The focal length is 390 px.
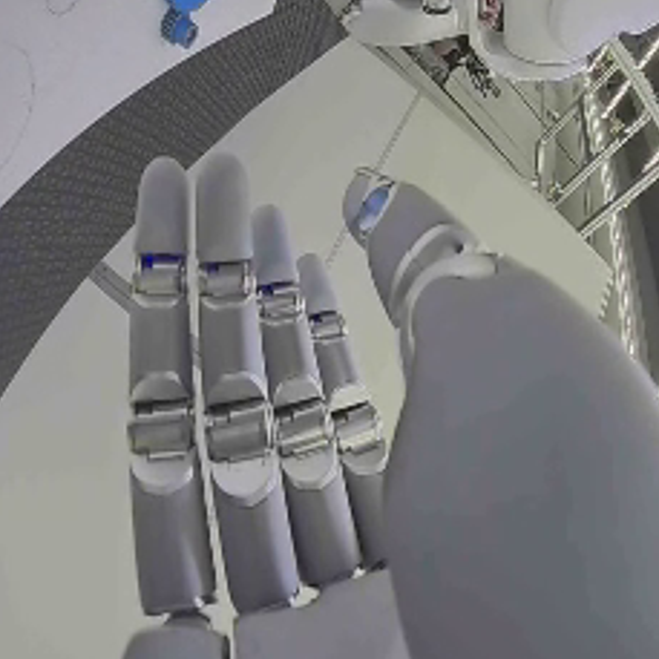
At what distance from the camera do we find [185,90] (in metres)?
0.343

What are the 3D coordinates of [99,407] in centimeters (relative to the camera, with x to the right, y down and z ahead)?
(-76.4, 19.3, 119.0)

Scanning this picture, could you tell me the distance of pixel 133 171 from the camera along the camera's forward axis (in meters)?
0.343

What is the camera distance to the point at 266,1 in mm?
353

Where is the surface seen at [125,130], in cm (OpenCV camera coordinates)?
(-17.4, -12.7, 29.3)

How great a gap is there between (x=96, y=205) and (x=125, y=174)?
0.036 metres

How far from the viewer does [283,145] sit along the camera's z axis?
132.7 centimetres

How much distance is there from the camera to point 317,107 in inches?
51.92

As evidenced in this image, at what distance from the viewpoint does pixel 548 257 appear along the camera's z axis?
1.168 m

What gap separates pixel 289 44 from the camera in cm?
49.1

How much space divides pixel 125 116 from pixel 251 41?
179mm

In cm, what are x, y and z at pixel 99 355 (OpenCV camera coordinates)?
(-77.9, 6.4, 122.6)

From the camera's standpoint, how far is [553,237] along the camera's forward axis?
3.817 ft

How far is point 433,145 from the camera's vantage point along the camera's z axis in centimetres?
128.7
